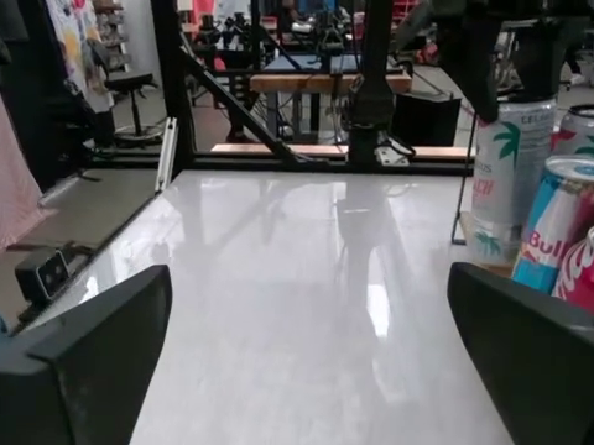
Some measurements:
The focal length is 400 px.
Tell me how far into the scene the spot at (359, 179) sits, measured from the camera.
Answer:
~76.6 cm
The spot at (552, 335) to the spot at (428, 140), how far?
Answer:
~302.8 cm
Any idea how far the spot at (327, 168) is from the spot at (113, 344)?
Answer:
~74.2 cm
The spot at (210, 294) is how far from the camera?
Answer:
~44.9 cm
